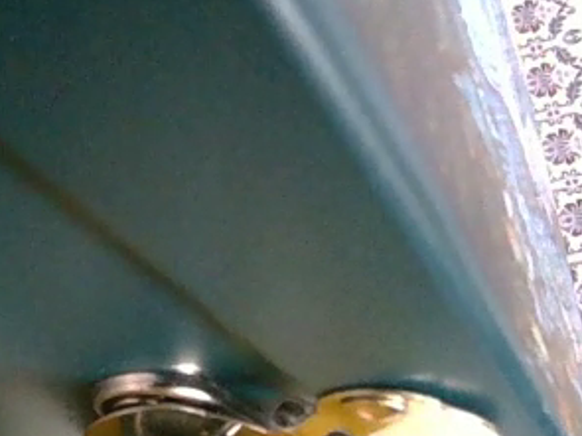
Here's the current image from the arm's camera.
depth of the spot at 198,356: 71 millimetres
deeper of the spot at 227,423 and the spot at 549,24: the spot at 549,24
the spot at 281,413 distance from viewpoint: 82 millimetres
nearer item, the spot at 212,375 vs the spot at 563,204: the spot at 212,375
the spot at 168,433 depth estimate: 79 millimetres
